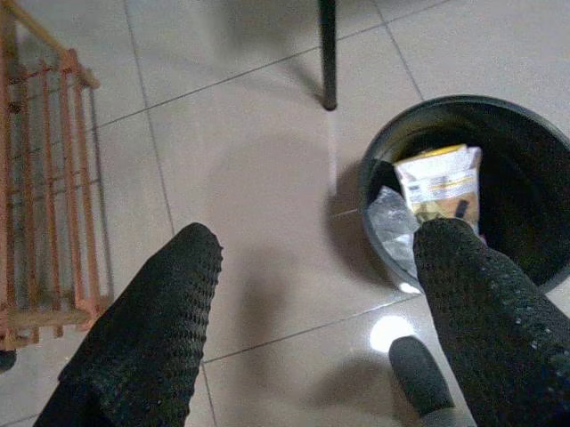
greater camera distance (pixel <476, 185>, pixel <29, 63>) - Pixel <29, 63>
pixel <190, 295>/pixel <445, 115> farther from lens - Pixel <445, 115>
pixel <190, 295> to pixel <93, 75> dist - 92cm
